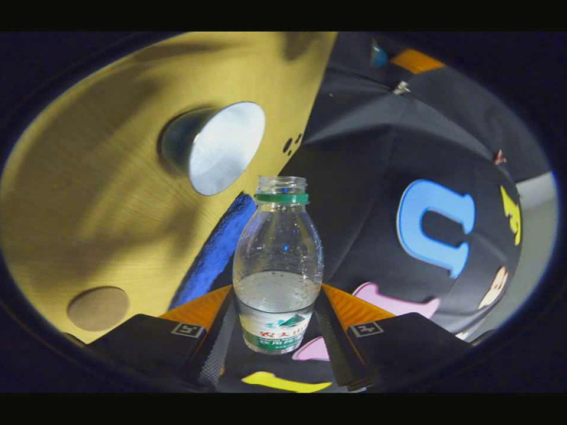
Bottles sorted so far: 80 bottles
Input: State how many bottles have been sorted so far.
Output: So far, 80 bottles have been sorted.
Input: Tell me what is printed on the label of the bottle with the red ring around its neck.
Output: The neck ring is green; the label has a green mountain design and Chinese characters.
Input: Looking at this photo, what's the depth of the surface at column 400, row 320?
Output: ~71mm.
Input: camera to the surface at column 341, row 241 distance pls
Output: ~500mm.
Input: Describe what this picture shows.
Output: A gripper with black and orange jaws is at a clear plastic bottle partly filled with liquid, with a wooden surface on the left and a black surface with colourful shapes on the right.
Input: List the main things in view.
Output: Plastic bottle, pale cup-like object, blue strip, colourful shapes, gripper jaws
